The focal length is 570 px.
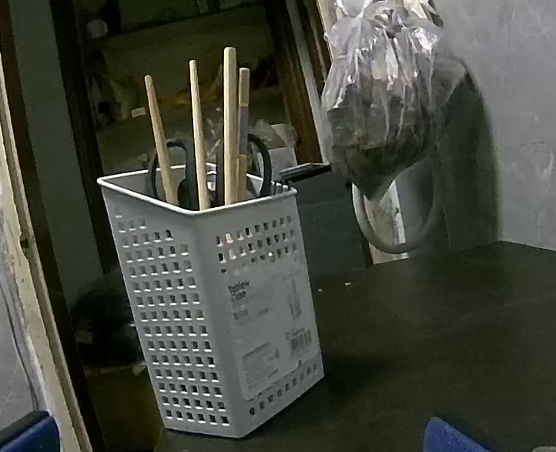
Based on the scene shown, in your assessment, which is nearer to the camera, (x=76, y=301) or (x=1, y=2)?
(x=1, y=2)

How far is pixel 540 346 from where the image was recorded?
39.2 cm

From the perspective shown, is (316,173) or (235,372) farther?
(316,173)

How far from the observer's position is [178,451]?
1.097 feet

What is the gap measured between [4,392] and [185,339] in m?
0.933

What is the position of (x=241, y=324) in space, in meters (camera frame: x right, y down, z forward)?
(-0.022, 0.060, 0.346)

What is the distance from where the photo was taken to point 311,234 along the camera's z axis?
1.500 meters

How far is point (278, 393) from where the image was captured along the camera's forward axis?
0.369 m

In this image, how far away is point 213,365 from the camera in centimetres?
34.1

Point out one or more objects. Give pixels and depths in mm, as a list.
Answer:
- white perforated utensil basket [216, 307]: 335 mm

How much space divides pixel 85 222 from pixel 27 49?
0.808m

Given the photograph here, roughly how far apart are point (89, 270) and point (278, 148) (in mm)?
930

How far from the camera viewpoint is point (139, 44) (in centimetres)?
234.5

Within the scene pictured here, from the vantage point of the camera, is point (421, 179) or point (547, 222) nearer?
point (547, 222)

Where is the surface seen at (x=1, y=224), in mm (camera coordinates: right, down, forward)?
(-560, -12, 1066)

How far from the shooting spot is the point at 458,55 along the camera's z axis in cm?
88.3

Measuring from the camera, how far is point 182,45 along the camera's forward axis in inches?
92.70

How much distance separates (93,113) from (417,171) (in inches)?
65.45
